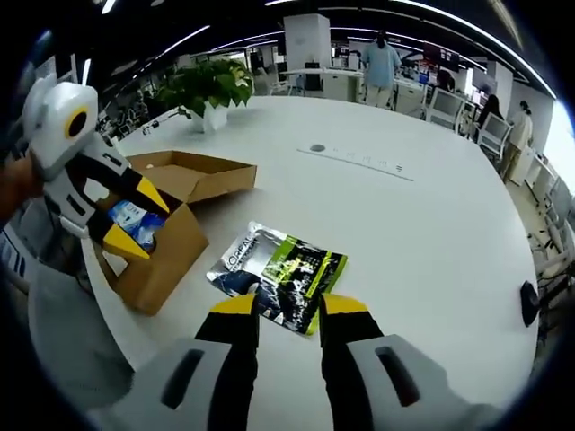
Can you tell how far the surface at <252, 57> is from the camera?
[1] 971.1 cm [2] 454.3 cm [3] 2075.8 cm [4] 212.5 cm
2

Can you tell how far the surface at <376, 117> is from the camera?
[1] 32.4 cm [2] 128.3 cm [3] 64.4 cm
3

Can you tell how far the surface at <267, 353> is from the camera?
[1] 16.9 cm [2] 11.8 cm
1

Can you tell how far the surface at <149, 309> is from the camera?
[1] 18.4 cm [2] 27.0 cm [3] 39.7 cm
1

